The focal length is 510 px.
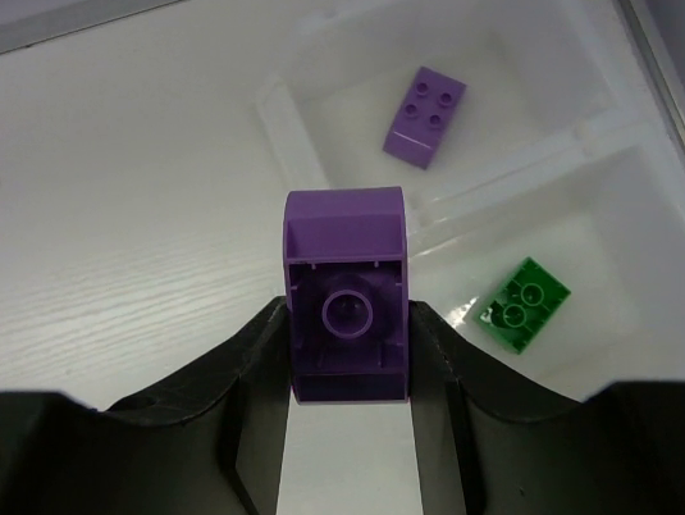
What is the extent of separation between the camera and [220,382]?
8.6cm

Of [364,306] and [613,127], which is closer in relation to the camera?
[364,306]

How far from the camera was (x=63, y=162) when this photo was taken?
33.8 cm

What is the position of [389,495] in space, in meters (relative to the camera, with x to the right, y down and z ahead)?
(0.028, 0.139, 0.299)

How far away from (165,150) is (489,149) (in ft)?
0.701

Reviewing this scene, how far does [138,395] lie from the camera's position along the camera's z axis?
0.082m

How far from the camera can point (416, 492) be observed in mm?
299

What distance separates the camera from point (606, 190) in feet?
0.945

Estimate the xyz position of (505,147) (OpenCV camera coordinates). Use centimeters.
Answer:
(10.5, -7.1, 32.3)

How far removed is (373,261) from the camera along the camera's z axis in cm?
12.9

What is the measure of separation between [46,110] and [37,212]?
7.1 centimetres

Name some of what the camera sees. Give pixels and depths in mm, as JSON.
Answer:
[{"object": "tray", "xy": [287, 127], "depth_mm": 291}, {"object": "green brick", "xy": [524, 306], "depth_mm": 290}, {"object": "flat purple brick", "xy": [427, 117], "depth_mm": 309}]

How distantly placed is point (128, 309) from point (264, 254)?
0.305 ft

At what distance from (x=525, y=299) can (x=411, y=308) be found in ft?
0.595

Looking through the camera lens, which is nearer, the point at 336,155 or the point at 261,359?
the point at 261,359

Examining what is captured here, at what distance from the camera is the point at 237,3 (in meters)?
0.348

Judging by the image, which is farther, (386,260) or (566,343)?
(566,343)

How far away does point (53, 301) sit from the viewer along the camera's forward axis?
325 millimetres
